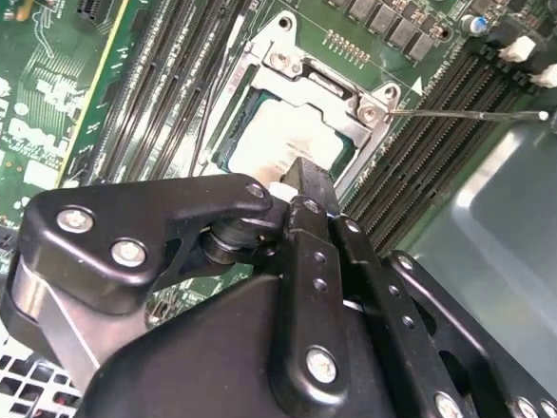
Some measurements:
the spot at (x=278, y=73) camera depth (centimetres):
16.0
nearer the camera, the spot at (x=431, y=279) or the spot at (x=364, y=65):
spot at (x=431, y=279)
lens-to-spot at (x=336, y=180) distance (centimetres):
18.8
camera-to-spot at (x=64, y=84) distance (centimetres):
16.2
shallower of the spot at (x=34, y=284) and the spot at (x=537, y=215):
spot at (x=34, y=284)
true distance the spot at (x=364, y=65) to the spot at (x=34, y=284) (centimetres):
14.9
